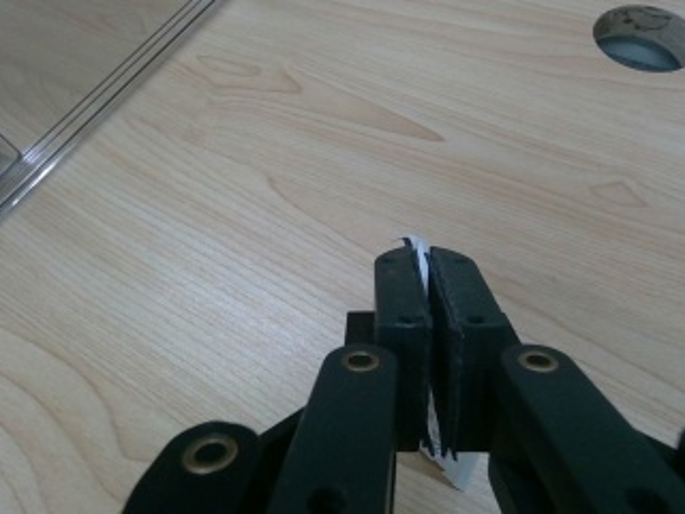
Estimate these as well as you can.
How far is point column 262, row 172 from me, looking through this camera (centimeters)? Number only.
19.9
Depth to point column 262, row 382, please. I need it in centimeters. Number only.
15.7
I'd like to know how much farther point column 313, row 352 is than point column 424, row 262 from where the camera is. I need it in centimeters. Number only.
4.6
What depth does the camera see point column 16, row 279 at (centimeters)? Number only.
18.8
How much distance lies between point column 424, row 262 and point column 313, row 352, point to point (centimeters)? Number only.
6.3
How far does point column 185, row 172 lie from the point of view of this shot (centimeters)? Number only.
20.4
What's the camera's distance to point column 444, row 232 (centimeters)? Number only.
17.5
